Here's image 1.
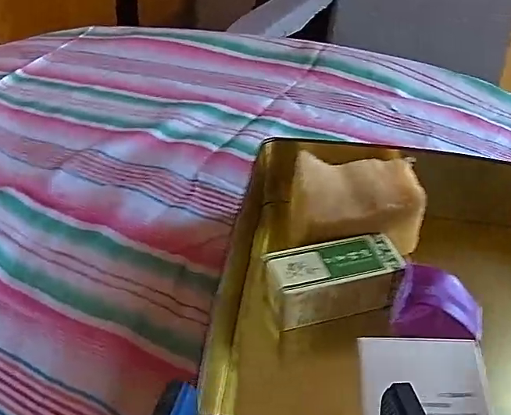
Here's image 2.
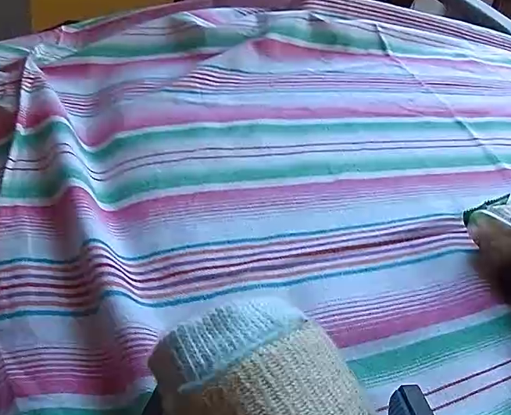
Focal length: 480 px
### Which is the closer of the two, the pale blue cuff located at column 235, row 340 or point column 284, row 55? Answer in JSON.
{"result": "pale blue cuff located at column 235, row 340"}

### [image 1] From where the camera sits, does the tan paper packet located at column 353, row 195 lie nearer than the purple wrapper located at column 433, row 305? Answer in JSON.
{"result": false}

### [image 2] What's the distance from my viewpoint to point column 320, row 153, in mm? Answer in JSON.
{"result_mm": 305}

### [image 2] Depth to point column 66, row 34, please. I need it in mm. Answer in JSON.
{"result_mm": 473}

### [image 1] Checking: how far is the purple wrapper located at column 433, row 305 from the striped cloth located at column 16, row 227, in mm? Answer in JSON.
{"result_mm": 269}

